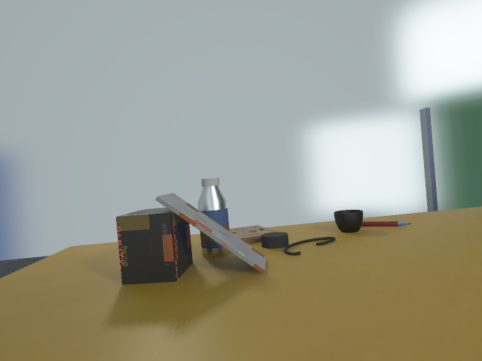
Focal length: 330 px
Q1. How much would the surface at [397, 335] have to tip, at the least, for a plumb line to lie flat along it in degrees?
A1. 90

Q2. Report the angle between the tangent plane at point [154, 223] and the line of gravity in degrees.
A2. 0

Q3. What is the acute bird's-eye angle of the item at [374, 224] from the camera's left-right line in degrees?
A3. 30

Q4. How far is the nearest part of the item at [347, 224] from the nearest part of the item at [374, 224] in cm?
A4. 2.7

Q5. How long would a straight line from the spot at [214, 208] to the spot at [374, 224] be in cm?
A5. 35.4

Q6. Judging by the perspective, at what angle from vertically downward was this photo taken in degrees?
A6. 89

